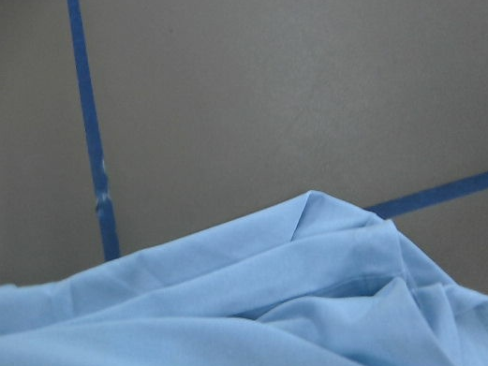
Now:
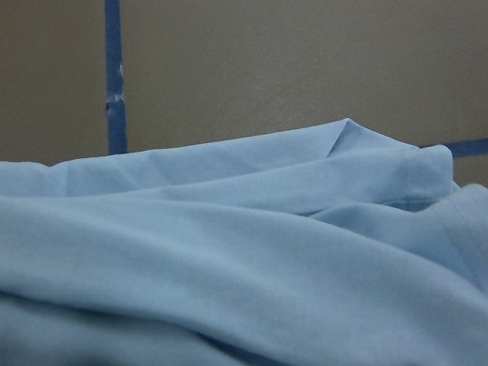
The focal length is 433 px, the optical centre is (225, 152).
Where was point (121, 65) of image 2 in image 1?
[103, 161]
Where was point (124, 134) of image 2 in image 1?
[115, 234]
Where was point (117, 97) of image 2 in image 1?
[104, 196]
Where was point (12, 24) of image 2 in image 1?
[3, 131]
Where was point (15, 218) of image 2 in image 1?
[29, 360]
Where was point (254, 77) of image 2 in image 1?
[224, 155]
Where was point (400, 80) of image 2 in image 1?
[362, 138]
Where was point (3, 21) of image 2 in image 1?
out of view
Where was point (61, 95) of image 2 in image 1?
[55, 203]
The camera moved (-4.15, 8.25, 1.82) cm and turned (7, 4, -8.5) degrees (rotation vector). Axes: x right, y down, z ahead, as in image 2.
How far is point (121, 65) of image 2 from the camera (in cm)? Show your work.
Match in image 1: (103, 161)
Lens distortion: small
With the camera's turn undone = (103, 161) rotated by (-7, -4, 8.5) degrees = (65, 194)
Parallax in y = 194 − 65 = 129 px
Pixels from centre = 194 − 152 = 42 px
Depth = (focal length × move down − pixels from centre × move ahead) / parallax = (433 × 8.25 − 42 × 1.82) / 129 = (3572.25 − 76.44) / 129 = 3495.81 / 129 = 27.1 cm
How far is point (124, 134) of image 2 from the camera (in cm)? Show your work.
Match in image 1: (115, 234)
Lens distortion: small
With the camera's turn undone = (115, 234) rotated by (-7, -4, 8.5) degrees = (63, 272)
Parallax in y = 272 − 134 = 138 px
Pixels from centre = 272 − 152 = 120 px
Depth = (focal length × move down − pixels from centre × move ahead) / parallax = (433 × 8.25 − 120 × 1.82) / 138 = (3572.25 − 218.4) / 138 = 3353.85 / 138 = 24.3 cm
